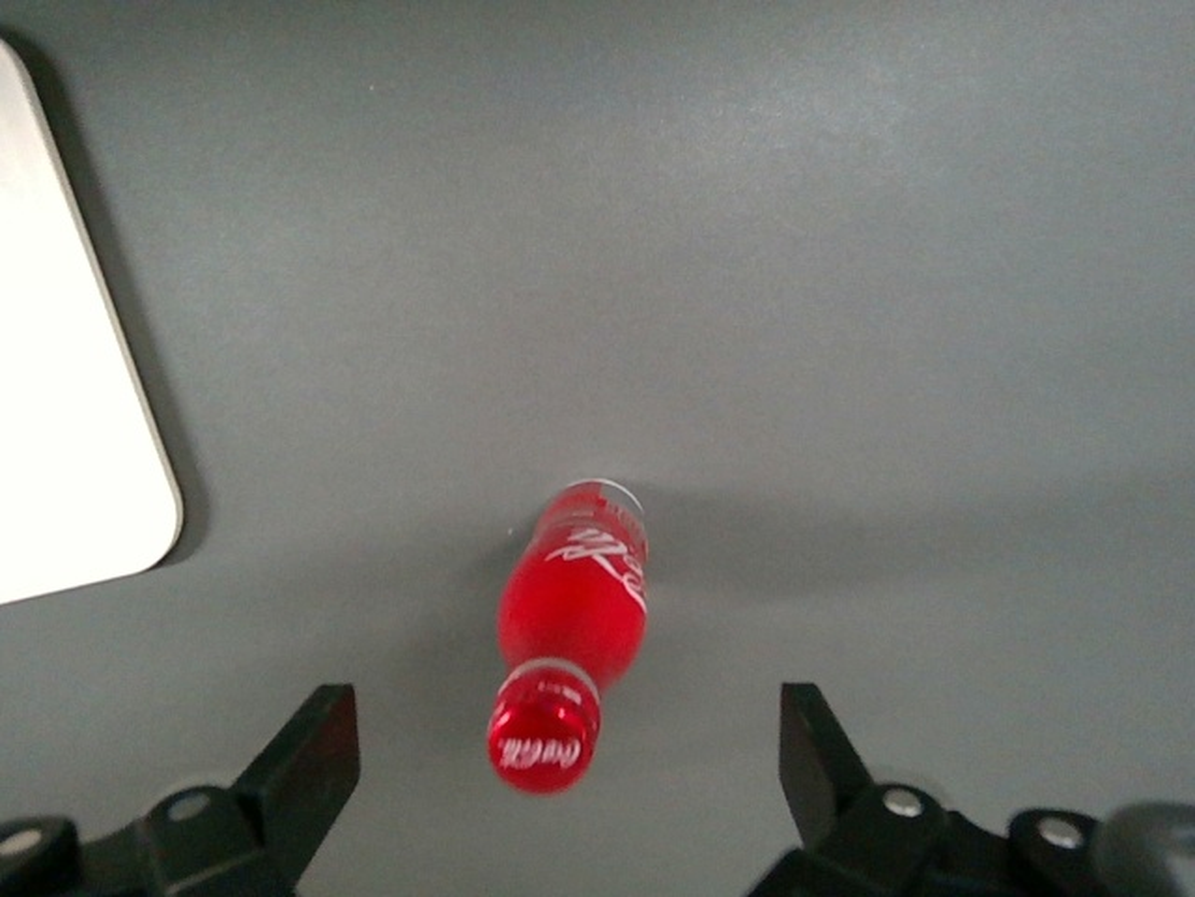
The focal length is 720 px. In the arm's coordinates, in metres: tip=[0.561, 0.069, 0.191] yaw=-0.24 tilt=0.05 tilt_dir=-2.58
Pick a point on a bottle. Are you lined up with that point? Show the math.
Bottle: pixel (570, 608)
Where the gripper would land: (581, 592)
Gap right in the image ≈ -0.002 m
Gap up in the image ≈ -0.003 m
Image right, in the arm's axes = (cos(yaw), sin(yaw)) = (cos(-0.24), sin(-0.24)) = (0.971, -0.238)
Image up, in the arm's axes = (-sin(yaw), cos(yaw)) = (0.238, 0.971)
Move = gap right × image right + gap up × image up = -0.002 × (0.971, -0.238) + (-0.003) × (0.238, 0.971) = (-0.003, -0.002) m
New position = tip + move = (0.561, 0.069) + (-0.003, -0.002) = (0.558, 0.067) m
Length of the move = √((-0.003)² + (-0.002)²) = 0.004 m
Lined up (within 0.02 m)? 0.004 < 0.02, so yes
